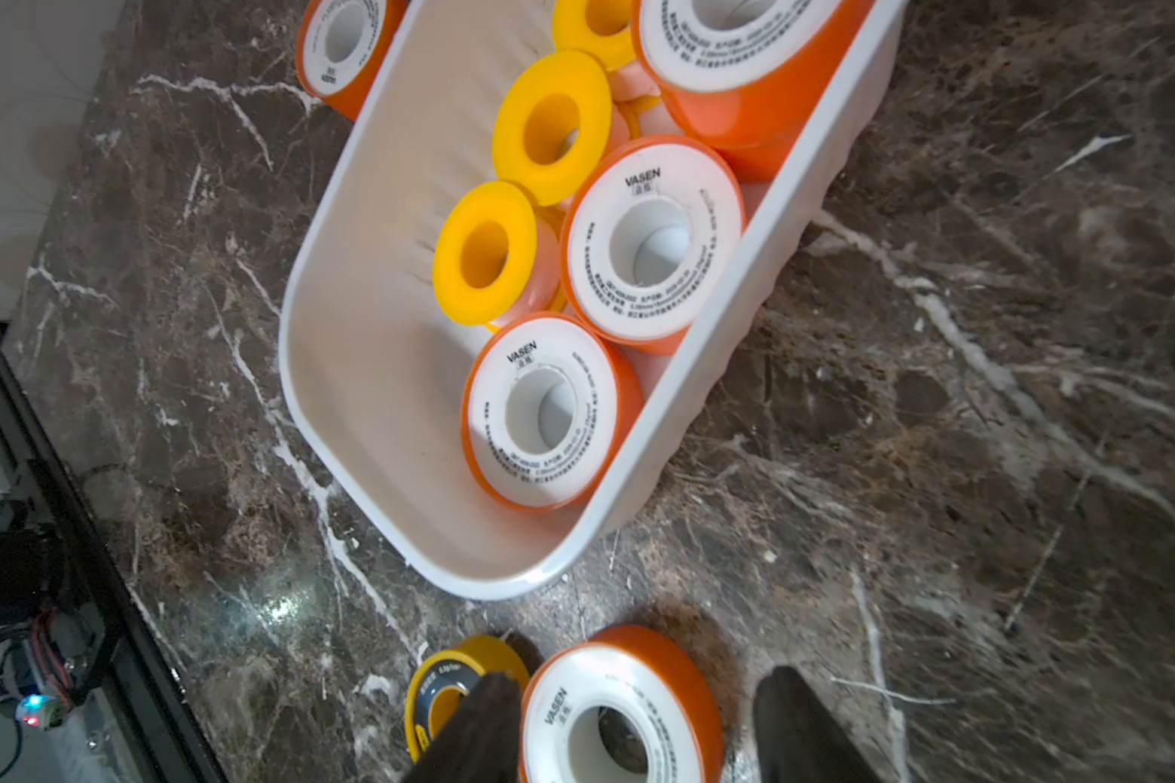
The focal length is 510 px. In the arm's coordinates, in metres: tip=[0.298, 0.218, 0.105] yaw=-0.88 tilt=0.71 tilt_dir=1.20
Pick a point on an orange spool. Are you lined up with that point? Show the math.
Orange spool: at (355, 9)
Spot straight below the gripper: (743, 596)
Error right in the picture ≈ -0.199 m
Error up in the picture ≈ 0.274 m
Picture right, in the arm's axes = (cos(yaw), sin(yaw)) = (cos(-0.88), sin(-0.88)) = (0.637, -0.771)
Picture up, in the arm's axes = (-sin(yaw), cos(yaw)) = (0.771, 0.637)
Move = error right × picture right + error up × picture up = -0.199 × (0.637, -0.771) + 0.274 × (0.771, 0.637) = (0.084, 0.328) m
Target = tip + move = (0.298, 0.218) + (0.084, 0.328) = (0.382, 0.546) m
Length of the move = √(0.084² + 0.328²) = 0.339 m
Lined up (within 0.02 m)? 0.339 ≥ 0.02, so no
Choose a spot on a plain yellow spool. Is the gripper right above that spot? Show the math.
Plain yellow spool: at (556, 113)
Spot straight below the gripper: (743, 596)
Error right in the picture ≈ -0.067 m
Error up in the picture ≈ 0.178 m
Picture right, in the arm's axes = (cos(yaw), sin(yaw)) = (cos(-0.88), sin(-0.88)) = (0.637, -0.771)
Picture up, in the arm's axes = (-sin(yaw), cos(yaw)) = (0.771, 0.637)
Move = error right × picture right + error up × picture up = -0.067 × (0.637, -0.771) + 0.178 × (0.771, 0.637) = (0.095, 0.165) m
Target = tip + move = (0.298, 0.218) + (0.095, 0.165) = (0.393, 0.383) m
Length of the move = √(0.095² + 0.165²) = 0.190 m
Lined up (within 0.02 m)? 0.190 ≥ 0.02, so no
